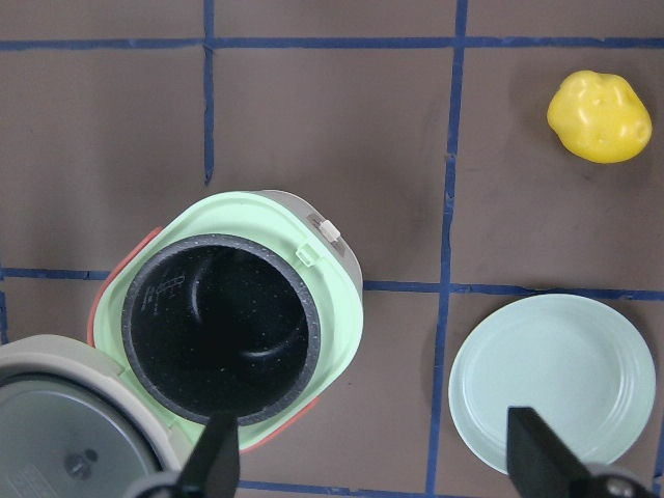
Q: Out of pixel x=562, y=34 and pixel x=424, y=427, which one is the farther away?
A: Pixel x=424, y=427.
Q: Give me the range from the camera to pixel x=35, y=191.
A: 51.0 cm.
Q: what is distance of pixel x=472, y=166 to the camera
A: 46.8 cm.
